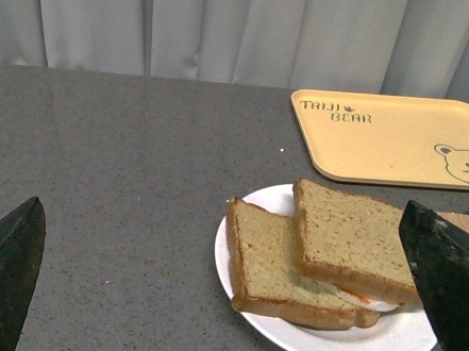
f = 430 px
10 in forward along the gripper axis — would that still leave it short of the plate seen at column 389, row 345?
no
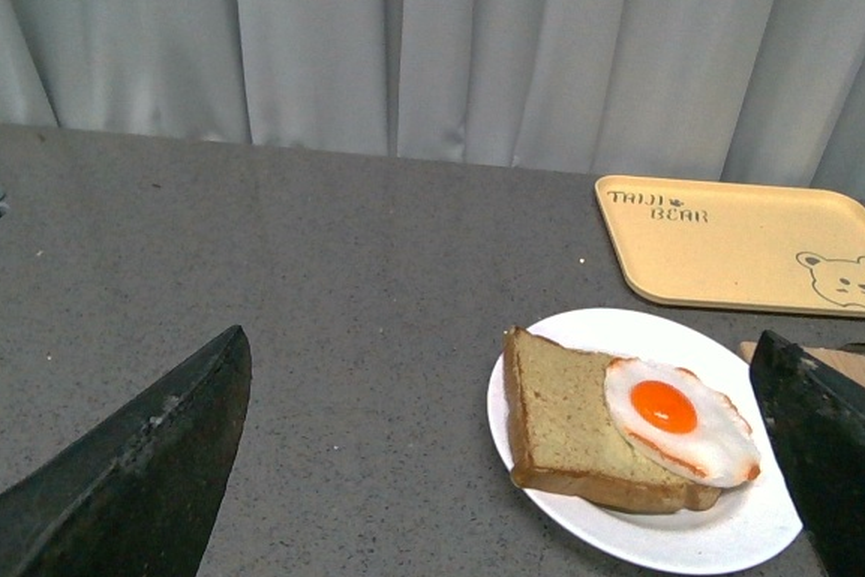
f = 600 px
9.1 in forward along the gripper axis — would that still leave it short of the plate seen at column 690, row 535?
no
